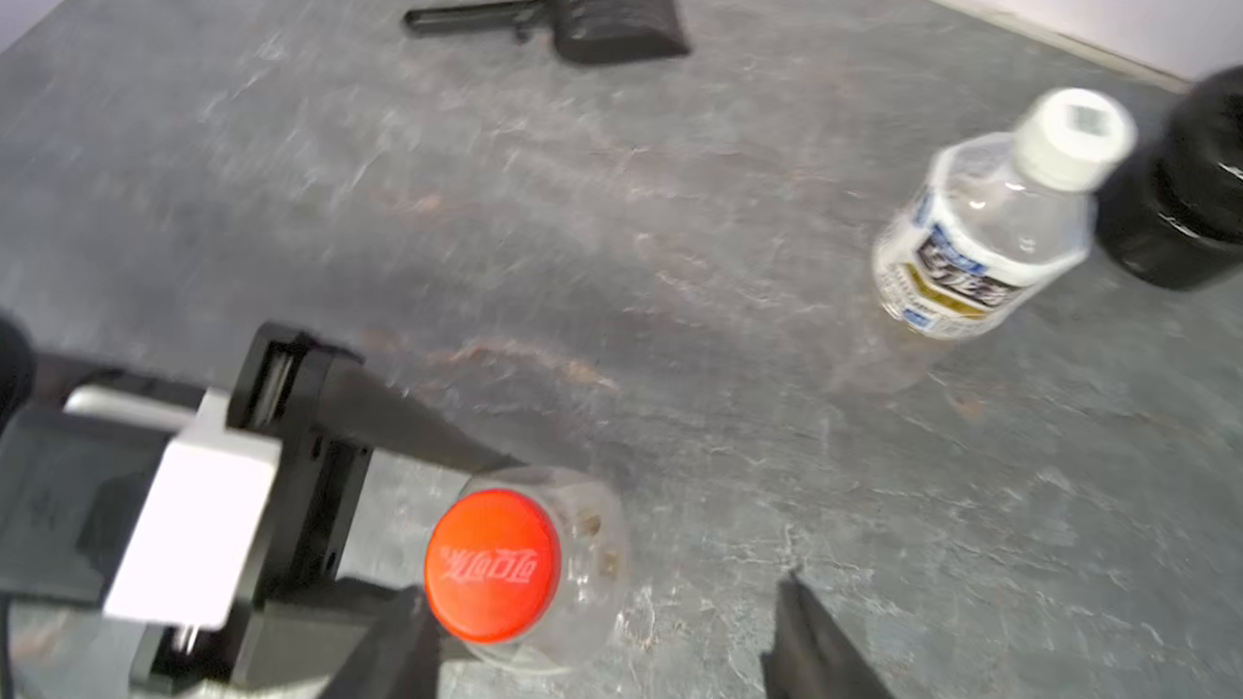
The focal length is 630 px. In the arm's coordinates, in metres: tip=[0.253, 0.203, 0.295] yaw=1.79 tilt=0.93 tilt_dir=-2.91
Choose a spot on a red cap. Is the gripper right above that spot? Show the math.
Red cap: pixel (495, 555)
Where the gripper would land: (608, 616)
Error right in the image ≈ -0.025 m
Error up in the image ≈ 0.013 m
Image right, in the arm's axes = (cos(yaw), sin(yaw)) = (cos(1.79), sin(1.79)) = (-0.217, 0.976)
Image up, in the arm's axes = (-sin(yaw), cos(yaw)) = (-0.976, -0.217)
Move = error right × image right + error up × image up = -0.025 × (-0.217, 0.976) + 0.013 × (-0.976, -0.217) = (-0.007, -0.027) m
Goal = tip + move = (0.253, 0.203) + (-0.007, -0.027) = (0.246, 0.176) m
Distance to move = √((-0.007)² + (-0.027)²) = 0.028 m
Lined up (within 0.02 m)? 0.028 ≥ 0.02, so no
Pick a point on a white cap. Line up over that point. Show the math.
White cap: pixel (1076, 129)
Where the gripper would land: (608, 616)
Error right in the image ≈ 0.162 m
Error up in the image ≈ 0.141 m
Image right, in the arm's axes = (cos(yaw), sin(yaw)) = (cos(1.79), sin(1.79)) = (-0.217, 0.976)
Image up, in the arm's axes = (-sin(yaw), cos(yaw)) = (-0.976, -0.217)
Move = error right × image right + error up × image up = 0.162 × (-0.217, 0.976) + 0.141 × (-0.976, -0.217) = (-0.173, 0.128) m
Goal = tip + move = (0.253, 0.203) + (-0.173, 0.128) = (0.080, 0.331) m
Distance to move = √((-0.173)² + 0.128²) = 0.215 m
Lined up already (within 0.02 m)? 0.215 ≥ 0.02, so no
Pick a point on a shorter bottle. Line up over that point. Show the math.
Shorter bottle: pixel (996, 227)
Where the gripper would land: (608, 616)
Error right in the image ≈ 0.151 m
Error up in the image ≈ 0.127 m
Image right, in the arm's axes = (cos(yaw), sin(yaw)) = (cos(1.79), sin(1.79)) = (-0.217, 0.976)
Image up, in the arm's axes = (-sin(yaw), cos(yaw)) = (-0.976, -0.217)
Move = error right × image right + error up × image up = 0.151 × (-0.217, 0.976) + 0.127 × (-0.976, -0.217) = (-0.157, 0.120) m
Goal = tip + move = (0.253, 0.203) + (-0.157, 0.120) = (0.096, 0.323) m
Distance to move = √((-0.157)² + 0.120²) = 0.198 m
Lined up already (within 0.02 m)? 0.198 ≥ 0.02, so no
